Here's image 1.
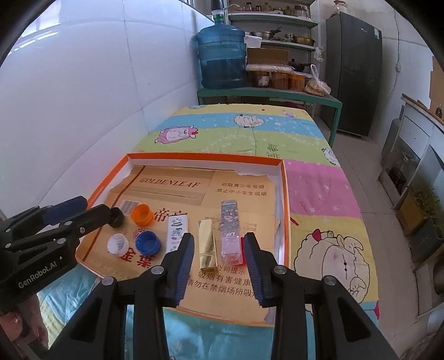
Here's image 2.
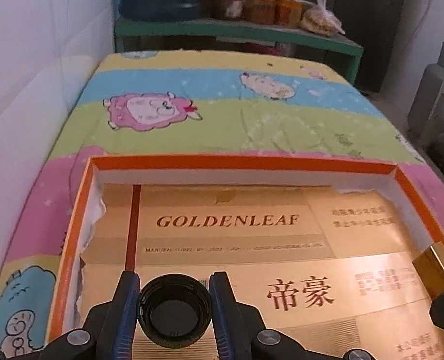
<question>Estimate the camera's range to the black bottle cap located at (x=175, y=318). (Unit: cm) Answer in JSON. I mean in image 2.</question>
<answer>{"value_cm": 11.2}</answer>
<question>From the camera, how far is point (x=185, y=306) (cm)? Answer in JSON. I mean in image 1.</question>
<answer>{"value_cm": 14.5}</answer>
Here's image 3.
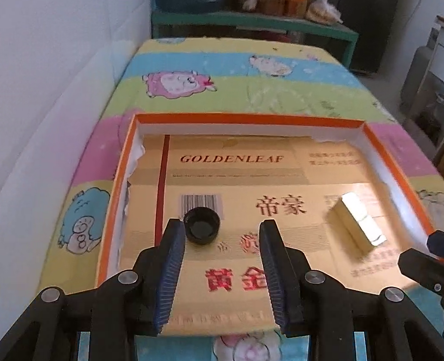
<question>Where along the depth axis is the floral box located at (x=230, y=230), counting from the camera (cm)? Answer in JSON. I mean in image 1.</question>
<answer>{"value_cm": 17.2}</answer>
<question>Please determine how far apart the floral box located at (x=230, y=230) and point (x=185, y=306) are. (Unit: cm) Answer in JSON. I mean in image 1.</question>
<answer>{"value_cm": 9.5}</answer>
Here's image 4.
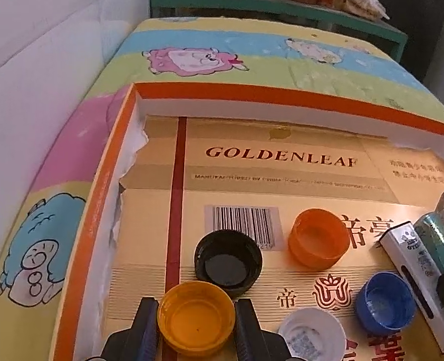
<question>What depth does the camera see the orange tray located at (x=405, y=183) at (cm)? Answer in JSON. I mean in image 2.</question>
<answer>{"value_cm": 26.8}</answer>
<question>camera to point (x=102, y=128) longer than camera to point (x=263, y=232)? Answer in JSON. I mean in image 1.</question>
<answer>{"value": true}</answer>
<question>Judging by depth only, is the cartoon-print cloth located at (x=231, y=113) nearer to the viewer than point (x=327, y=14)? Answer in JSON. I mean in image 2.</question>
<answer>{"value": true}</answer>
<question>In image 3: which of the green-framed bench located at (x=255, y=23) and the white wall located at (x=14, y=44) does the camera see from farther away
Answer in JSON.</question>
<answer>{"value": "green-framed bench"}</answer>
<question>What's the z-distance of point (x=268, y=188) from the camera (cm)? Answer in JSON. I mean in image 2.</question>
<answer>{"value_cm": 26.8}</answer>
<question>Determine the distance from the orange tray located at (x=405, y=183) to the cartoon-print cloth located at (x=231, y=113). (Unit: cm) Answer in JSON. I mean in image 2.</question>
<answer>{"value_cm": 22.6}</answer>
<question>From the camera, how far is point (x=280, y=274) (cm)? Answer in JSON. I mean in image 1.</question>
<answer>{"value_cm": 7.3}</answer>
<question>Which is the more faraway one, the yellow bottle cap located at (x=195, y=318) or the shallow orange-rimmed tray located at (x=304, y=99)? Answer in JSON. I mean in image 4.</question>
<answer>{"value": "shallow orange-rimmed tray"}</answer>
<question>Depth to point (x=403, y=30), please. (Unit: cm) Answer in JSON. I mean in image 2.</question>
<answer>{"value_cm": 175.3}</answer>
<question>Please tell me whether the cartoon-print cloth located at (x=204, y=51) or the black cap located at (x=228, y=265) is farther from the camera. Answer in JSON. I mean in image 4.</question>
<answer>{"value": "cartoon-print cloth"}</answer>
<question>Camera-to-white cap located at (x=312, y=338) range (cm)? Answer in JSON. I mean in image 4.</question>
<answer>{"value_cm": 11.2}</answer>
